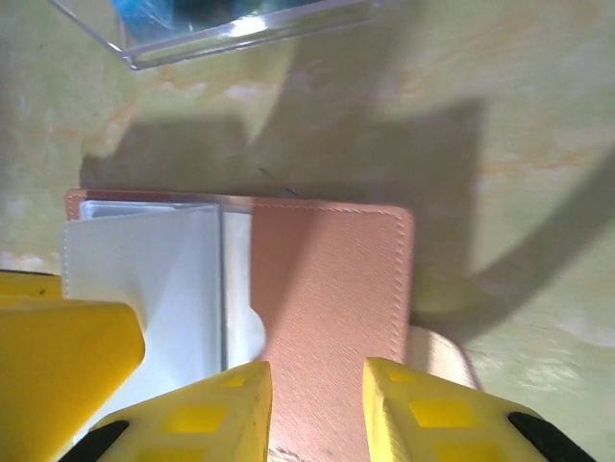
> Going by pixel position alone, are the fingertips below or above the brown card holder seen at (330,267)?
Below.
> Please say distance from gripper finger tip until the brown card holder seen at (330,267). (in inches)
Roughly 1.5 inches.
